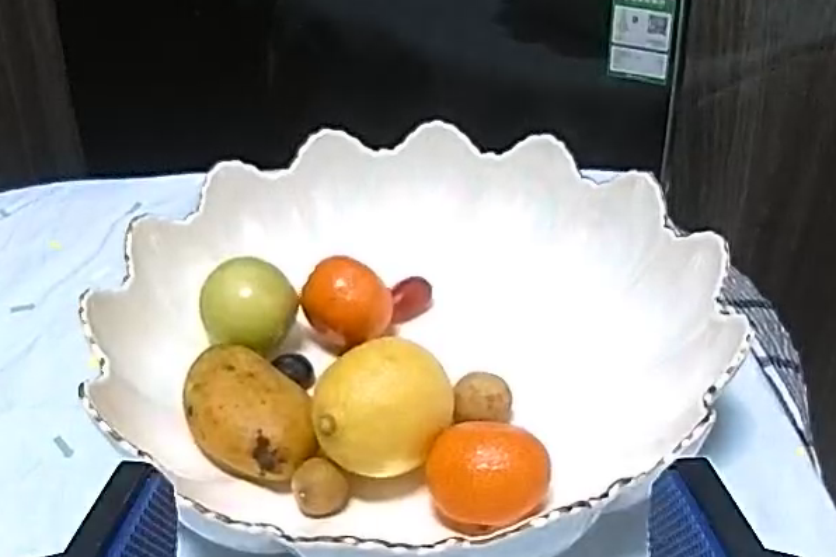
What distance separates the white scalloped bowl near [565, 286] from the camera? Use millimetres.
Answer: 435 millimetres.
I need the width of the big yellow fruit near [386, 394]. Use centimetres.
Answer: 4.8 centimetres.
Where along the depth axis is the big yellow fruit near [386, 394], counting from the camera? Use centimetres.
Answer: 32.1 centimetres.
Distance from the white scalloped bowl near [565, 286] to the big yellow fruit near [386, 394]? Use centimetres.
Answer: 14.8 centimetres.
